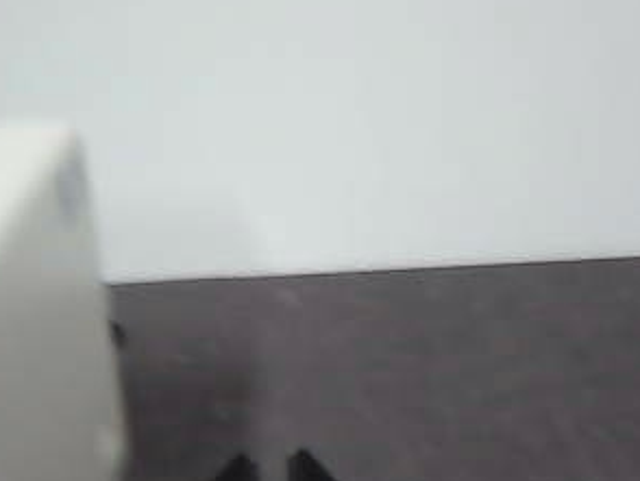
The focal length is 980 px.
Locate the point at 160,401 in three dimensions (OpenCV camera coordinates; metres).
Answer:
(-0.097, 0.097, 0.587)

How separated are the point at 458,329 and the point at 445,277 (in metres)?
0.083

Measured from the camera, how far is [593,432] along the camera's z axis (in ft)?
1.766

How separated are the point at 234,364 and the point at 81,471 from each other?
241mm

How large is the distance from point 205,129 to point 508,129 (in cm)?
21.2

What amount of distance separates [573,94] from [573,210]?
0.086 m

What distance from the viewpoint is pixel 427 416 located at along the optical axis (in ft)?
1.834

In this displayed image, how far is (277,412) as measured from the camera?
56.9 cm

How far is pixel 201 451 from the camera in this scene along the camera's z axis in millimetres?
537

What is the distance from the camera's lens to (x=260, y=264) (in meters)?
0.732

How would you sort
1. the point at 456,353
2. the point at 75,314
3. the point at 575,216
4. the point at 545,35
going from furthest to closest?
the point at 575,216
the point at 545,35
the point at 456,353
the point at 75,314

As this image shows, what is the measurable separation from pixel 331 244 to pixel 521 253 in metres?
0.139

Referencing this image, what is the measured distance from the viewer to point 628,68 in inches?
26.71

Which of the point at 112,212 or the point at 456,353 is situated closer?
the point at 456,353

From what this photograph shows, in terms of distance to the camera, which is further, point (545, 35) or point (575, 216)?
point (575, 216)

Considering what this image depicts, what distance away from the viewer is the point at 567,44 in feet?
2.204

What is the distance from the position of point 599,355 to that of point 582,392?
47 millimetres

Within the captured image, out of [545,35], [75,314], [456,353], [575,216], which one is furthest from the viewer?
[575,216]

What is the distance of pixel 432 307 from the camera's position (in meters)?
0.680

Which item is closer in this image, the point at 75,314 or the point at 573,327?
the point at 75,314

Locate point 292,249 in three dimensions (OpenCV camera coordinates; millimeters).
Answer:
(-20, 6, 728)

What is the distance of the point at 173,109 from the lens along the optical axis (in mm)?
684

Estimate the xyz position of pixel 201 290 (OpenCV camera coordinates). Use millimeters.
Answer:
(-88, 37, 724)
